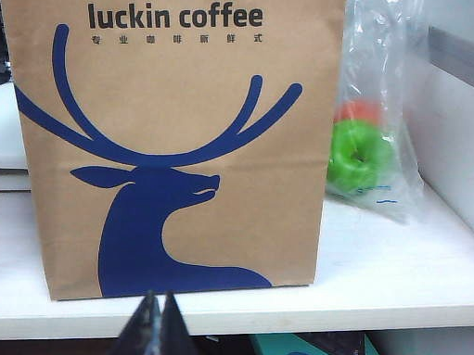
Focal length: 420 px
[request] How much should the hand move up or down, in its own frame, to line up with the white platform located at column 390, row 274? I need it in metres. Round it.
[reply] Shift 0.22 metres down.
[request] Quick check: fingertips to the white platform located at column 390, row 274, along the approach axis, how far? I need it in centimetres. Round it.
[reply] 19 centimetres or so.
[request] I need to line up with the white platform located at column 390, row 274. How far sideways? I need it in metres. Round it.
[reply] 0.17 metres to the right, approximately.
